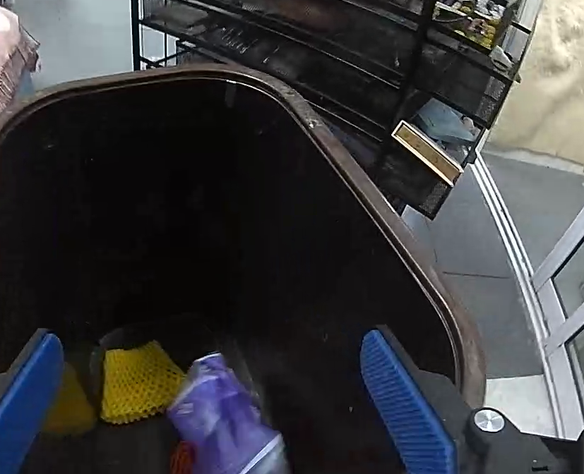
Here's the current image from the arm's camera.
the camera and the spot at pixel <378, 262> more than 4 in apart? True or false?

True.

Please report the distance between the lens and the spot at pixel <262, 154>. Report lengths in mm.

Around 320 mm.

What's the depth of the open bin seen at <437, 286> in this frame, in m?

Around 0.199 m.

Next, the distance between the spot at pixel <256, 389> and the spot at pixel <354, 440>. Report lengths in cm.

Around 19.9 cm.

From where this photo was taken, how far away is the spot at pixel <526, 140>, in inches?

Around 58.4 in.

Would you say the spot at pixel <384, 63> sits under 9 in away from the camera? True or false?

False.

